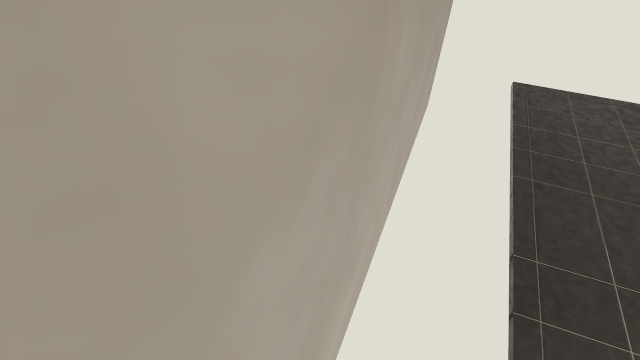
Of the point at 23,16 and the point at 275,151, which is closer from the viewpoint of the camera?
the point at 23,16

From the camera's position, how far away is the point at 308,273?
1.762 ft

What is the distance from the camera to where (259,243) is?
328 millimetres

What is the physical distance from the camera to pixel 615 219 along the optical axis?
1809mm

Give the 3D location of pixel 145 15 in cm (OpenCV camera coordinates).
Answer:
(-7.2, -6.7, 14.8)

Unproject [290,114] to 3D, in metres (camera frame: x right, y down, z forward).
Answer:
(-0.026, -0.057, 0.316)

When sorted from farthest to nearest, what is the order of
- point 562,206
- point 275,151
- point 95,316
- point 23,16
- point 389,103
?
1. point 562,206
2. point 389,103
3. point 275,151
4. point 95,316
5. point 23,16

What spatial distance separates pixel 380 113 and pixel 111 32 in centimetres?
66.6

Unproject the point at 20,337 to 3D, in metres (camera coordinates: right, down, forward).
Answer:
(-0.111, 0.059, 0.134)

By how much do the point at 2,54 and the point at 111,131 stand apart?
0.046 m

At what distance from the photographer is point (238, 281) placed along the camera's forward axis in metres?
0.307

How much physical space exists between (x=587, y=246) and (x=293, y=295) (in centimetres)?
174.7

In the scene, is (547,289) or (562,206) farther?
(562,206)

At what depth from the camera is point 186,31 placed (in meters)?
0.173

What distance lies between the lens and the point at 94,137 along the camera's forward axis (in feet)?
0.464

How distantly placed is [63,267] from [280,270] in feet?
0.911

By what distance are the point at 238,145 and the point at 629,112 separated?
3340 mm

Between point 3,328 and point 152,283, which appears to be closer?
point 3,328

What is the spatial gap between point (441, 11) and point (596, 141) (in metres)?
1.555

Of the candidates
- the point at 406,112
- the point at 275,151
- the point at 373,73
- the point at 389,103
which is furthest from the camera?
the point at 406,112

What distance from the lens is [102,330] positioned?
17.3 cm

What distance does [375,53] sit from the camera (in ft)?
1.862

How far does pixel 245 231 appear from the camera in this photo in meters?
0.293
